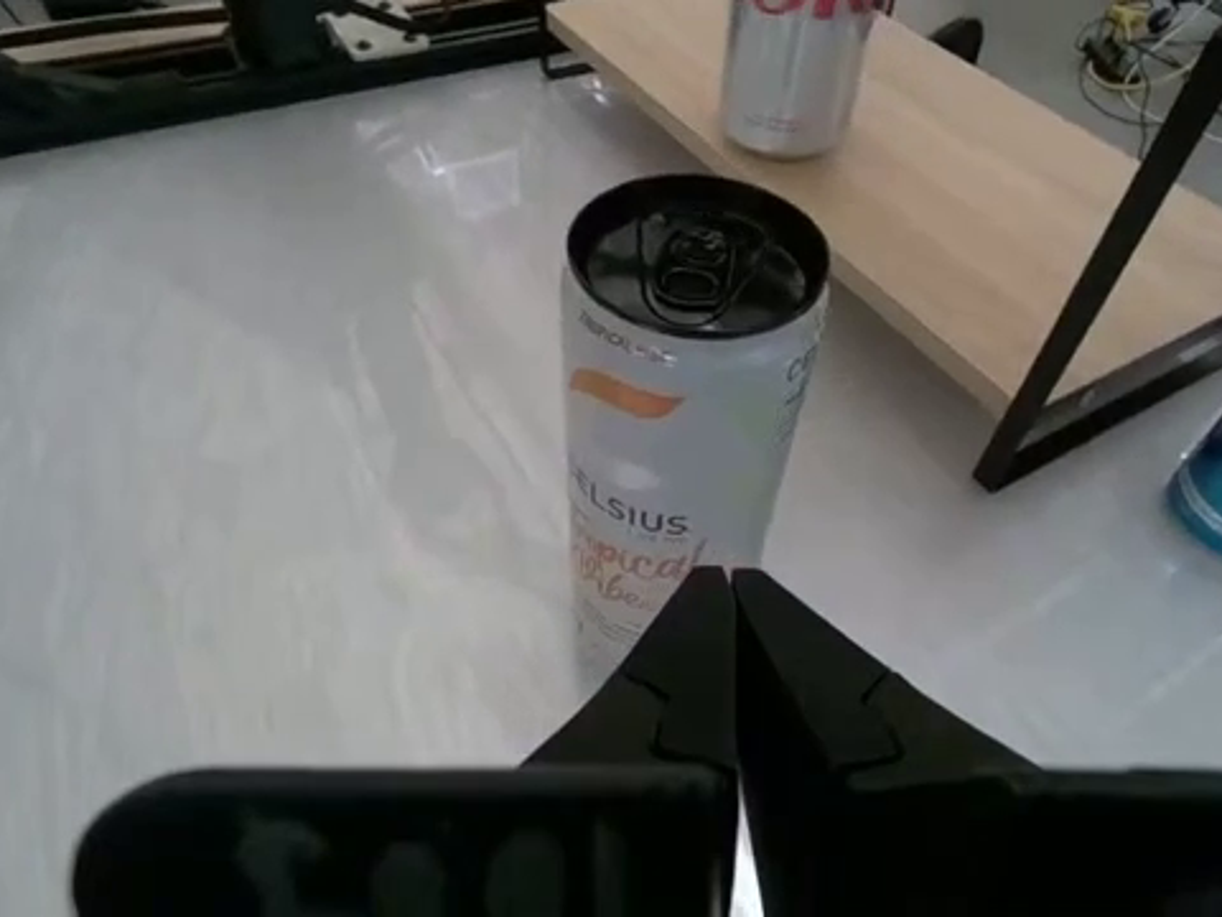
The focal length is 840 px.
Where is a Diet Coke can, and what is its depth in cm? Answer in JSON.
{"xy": [798, 39], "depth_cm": 35.9}
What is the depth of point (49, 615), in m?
0.281
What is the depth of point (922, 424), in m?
0.367
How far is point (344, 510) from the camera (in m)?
0.317
